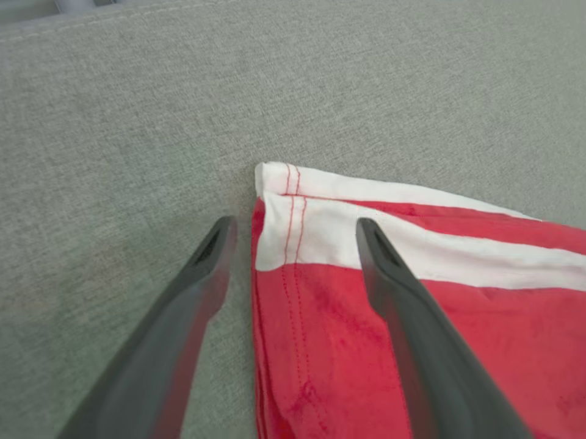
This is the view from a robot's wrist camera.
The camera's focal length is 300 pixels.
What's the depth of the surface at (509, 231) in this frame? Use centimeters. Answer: 17.4 centimeters
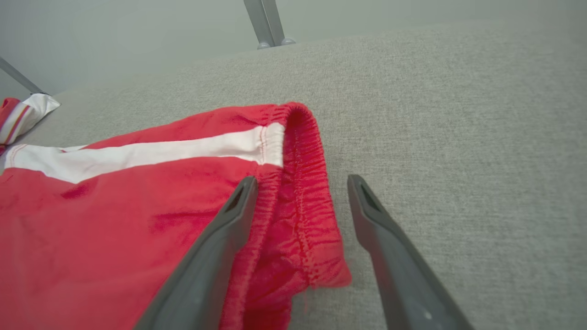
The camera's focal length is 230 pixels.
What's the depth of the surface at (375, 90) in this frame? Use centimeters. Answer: 18.6 centimeters
